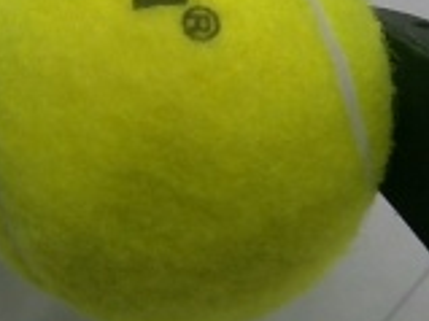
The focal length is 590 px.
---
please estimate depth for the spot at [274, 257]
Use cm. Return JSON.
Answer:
{"estimate_cm": 8.2}
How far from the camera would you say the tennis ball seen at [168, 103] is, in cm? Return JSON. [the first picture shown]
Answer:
{"estimate_cm": 7.2}
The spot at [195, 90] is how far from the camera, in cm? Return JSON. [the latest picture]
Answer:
{"estimate_cm": 7.2}
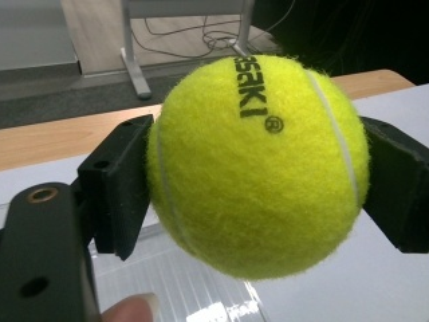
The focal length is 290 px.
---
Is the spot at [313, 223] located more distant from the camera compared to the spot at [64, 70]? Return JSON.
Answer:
{"estimate": false}
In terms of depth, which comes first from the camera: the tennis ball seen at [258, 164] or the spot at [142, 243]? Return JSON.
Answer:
{"estimate": "tennis ball seen at [258, 164]"}
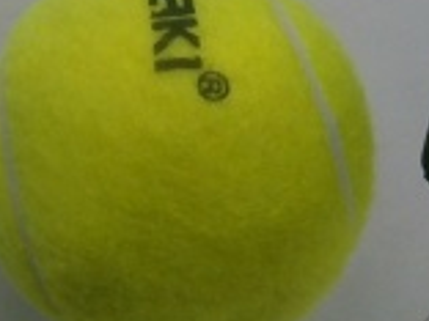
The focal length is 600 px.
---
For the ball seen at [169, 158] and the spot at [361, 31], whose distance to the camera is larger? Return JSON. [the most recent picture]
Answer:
{"estimate": "spot at [361, 31]"}
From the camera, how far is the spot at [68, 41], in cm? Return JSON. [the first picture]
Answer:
{"estimate_cm": 7.3}
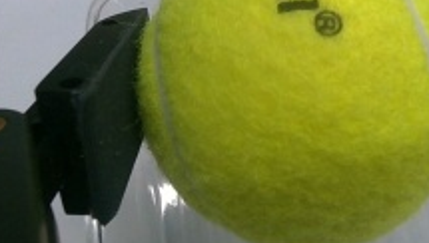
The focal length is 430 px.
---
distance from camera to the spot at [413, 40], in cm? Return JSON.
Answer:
{"estimate_cm": 7.2}
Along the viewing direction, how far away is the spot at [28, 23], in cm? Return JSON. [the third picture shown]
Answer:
{"estimate_cm": 8.1}
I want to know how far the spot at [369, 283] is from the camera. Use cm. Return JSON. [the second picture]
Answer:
{"estimate_cm": 26.6}
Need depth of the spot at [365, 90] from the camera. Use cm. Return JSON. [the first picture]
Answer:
{"estimate_cm": 8.5}
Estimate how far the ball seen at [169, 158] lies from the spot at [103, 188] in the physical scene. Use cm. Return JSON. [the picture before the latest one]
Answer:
{"estimate_cm": 0.9}
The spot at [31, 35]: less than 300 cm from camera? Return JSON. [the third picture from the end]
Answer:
{"estimate": true}
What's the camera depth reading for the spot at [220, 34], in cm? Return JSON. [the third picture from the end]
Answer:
{"estimate_cm": 224.6}
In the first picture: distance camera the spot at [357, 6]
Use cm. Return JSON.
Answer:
{"estimate_cm": 8.7}
